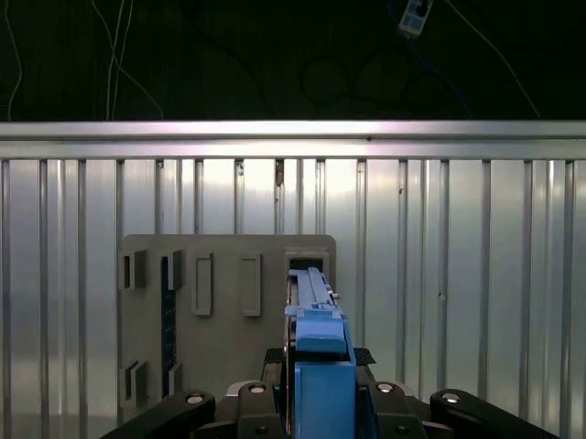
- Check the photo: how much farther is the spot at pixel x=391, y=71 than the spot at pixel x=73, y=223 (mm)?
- 804 mm.
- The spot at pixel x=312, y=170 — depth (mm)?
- 354 mm.
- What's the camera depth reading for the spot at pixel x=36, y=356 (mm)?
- 366 mm.
